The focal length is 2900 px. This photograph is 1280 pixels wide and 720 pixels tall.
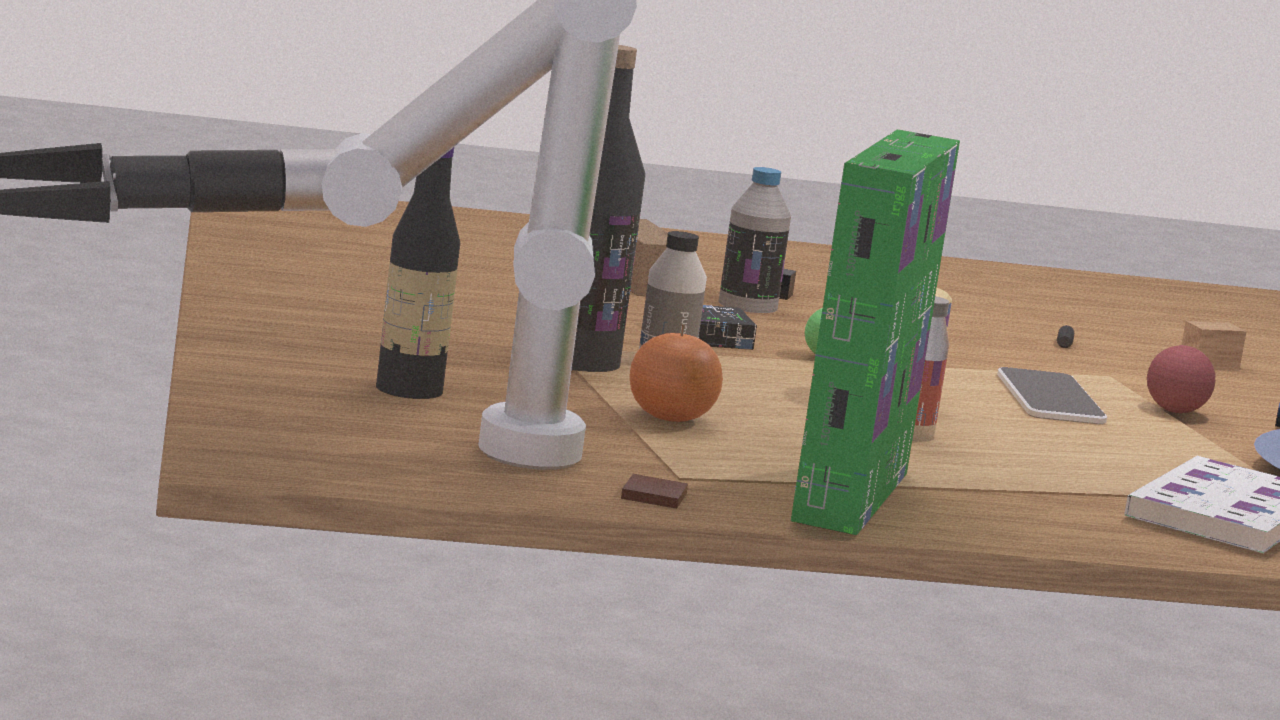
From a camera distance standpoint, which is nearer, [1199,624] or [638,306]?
[638,306]

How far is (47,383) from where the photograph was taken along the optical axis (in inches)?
183.34

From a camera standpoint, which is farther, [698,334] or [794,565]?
[698,334]

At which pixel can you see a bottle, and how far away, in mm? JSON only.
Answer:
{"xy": [420, 290], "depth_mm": 2523}

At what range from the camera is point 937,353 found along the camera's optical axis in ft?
8.540

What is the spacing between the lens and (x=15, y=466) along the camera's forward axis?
4.221m

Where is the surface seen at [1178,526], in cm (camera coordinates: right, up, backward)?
(45.7, -14.1, -245.5)

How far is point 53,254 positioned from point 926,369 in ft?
10.545

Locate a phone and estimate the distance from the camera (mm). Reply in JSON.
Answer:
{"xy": [1051, 395], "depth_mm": 2819}

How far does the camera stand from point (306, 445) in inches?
93.31

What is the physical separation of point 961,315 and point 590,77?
3.086 feet

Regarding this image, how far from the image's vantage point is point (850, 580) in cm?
421.2

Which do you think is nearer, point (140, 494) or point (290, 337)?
point (290, 337)

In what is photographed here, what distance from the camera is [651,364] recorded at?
8.349 feet

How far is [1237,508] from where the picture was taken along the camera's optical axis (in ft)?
8.110

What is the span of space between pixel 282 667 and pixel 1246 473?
1429mm

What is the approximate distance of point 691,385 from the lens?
2.539 m

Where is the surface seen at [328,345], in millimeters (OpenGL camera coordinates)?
(-289, 13, -2688)

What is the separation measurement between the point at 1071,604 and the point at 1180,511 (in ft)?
5.935
